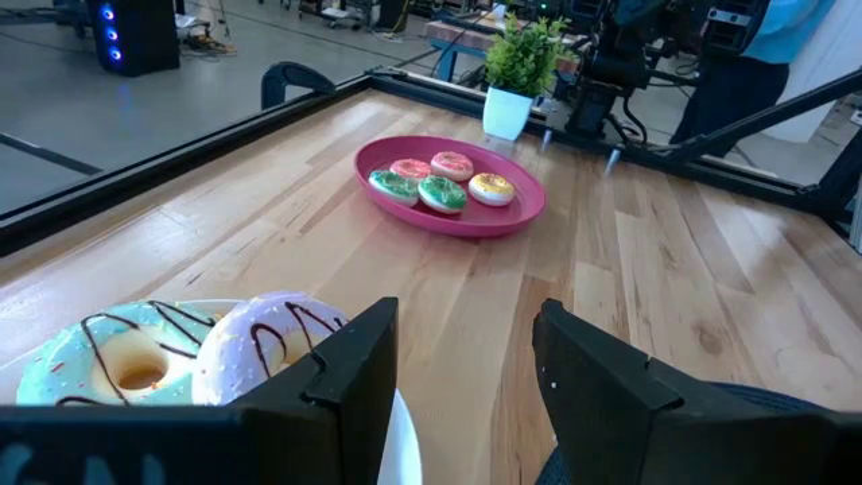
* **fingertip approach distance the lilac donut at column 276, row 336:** 2.9 cm
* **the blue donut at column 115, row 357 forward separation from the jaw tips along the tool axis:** 4.0 cm
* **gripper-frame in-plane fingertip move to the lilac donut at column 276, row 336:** 6.3 cm to the left and 2.2 cm down
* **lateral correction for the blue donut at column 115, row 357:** left
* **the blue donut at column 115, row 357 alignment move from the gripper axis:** 12.9 cm to the left and 3.8 cm down
